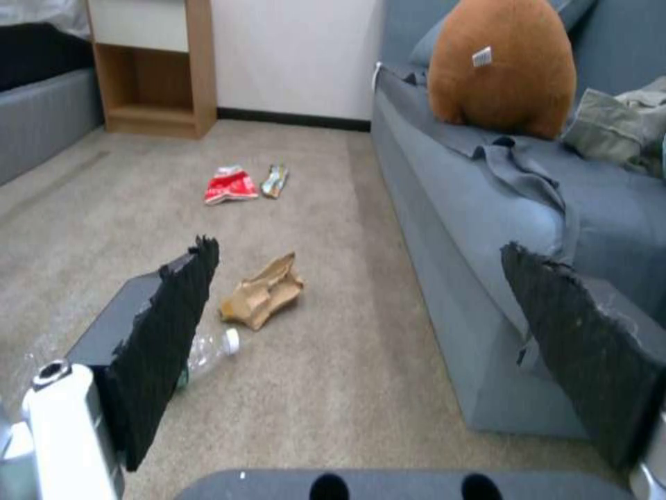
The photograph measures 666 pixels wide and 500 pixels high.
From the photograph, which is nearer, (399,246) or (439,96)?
(439,96)

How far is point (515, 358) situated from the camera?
0.496m

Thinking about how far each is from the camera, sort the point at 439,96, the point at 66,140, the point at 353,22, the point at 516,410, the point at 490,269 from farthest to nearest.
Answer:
the point at 353,22
the point at 66,140
the point at 439,96
the point at 516,410
the point at 490,269

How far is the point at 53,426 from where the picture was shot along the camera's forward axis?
0.055 m

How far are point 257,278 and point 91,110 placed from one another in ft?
4.042

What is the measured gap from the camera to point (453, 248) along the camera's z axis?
621 mm

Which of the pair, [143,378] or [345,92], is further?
[345,92]

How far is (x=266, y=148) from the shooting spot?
1508 millimetres

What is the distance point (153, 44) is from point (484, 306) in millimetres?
1453

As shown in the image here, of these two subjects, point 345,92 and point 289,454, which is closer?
point 289,454

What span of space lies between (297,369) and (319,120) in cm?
139.4

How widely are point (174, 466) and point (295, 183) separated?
2.894 ft

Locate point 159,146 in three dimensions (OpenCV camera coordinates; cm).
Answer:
(-71.5, -32.3, 138.9)

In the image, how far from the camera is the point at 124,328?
7.3 cm

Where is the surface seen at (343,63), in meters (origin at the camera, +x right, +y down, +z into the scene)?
(0.053, -0.719, 1.729)

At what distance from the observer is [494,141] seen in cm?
54.4

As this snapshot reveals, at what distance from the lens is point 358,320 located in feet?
2.425

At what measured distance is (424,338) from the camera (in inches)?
28.38

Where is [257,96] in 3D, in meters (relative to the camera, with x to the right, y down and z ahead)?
(-0.395, -0.606, 1.771)

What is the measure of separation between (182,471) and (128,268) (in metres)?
0.460

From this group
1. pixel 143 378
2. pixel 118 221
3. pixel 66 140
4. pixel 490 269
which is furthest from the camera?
pixel 66 140

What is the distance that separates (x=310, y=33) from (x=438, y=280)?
52.15 inches

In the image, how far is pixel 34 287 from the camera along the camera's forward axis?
71.1 cm
